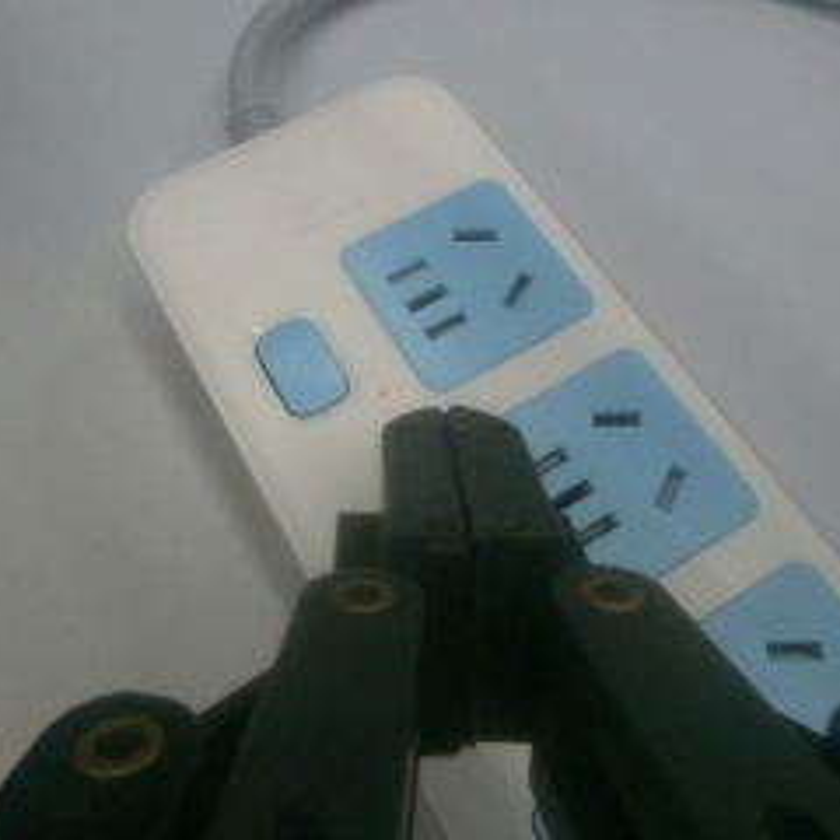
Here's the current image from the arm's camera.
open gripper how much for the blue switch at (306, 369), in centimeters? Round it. 1 centimeter
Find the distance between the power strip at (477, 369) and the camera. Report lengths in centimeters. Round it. 13 centimeters
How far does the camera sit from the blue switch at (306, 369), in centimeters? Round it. 13 centimeters
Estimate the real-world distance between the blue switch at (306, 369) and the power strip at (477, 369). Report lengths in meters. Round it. 0.03 meters
